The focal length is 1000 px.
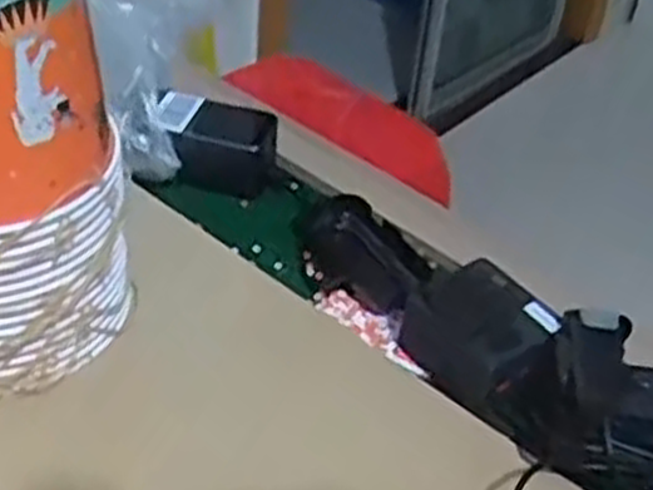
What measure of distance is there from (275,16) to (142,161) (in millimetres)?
918

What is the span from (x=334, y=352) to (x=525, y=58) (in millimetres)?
1824

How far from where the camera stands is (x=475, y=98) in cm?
239.5

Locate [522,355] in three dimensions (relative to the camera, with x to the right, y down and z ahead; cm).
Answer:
(11.3, 6.4, 58.4)

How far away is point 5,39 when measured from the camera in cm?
46.7

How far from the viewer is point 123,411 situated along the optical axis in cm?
57.0

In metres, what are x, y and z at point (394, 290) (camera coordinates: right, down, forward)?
(0.045, 0.030, 0.665)

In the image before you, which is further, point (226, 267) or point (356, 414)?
point (226, 267)

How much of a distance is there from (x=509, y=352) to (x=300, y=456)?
0.139 meters

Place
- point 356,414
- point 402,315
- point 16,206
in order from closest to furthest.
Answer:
point 16,206 < point 356,414 < point 402,315

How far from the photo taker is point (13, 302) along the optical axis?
0.552 meters

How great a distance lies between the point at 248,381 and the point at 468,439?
13.5 cm

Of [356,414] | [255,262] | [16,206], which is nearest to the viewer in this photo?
[16,206]

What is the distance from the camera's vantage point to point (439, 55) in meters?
2.279

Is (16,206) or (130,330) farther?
(130,330)

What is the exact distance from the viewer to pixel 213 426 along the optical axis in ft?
1.859

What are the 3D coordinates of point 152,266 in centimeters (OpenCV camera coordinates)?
(-11.8, 1.5, 67.6)

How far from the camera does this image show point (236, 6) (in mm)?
1601

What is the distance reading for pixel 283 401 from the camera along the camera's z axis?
22.98 inches

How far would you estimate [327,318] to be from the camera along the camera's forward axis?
26.11 inches

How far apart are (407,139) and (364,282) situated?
511 millimetres

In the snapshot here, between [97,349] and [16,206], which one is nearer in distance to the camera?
[16,206]

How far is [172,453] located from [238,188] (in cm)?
26.6
